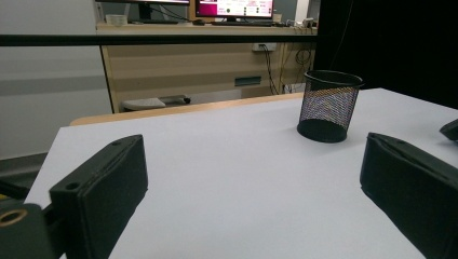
Question: Tell me the width of the cup at 333,86 in the real world. Give it in inches. Tell me briefly.
Answer: Looks like 2.9 inches.

